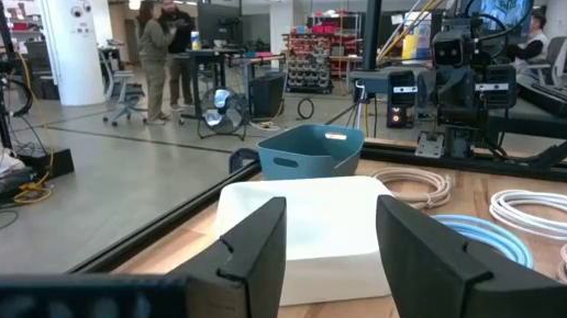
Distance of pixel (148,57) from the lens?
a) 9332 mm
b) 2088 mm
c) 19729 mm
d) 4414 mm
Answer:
d
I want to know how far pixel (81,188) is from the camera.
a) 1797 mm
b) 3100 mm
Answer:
b
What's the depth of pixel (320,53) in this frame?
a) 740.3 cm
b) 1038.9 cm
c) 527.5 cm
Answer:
c
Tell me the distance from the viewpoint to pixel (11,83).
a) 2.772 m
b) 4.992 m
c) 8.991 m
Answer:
a
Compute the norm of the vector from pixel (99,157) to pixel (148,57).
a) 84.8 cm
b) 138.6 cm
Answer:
b
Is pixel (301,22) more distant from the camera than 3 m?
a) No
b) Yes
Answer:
b
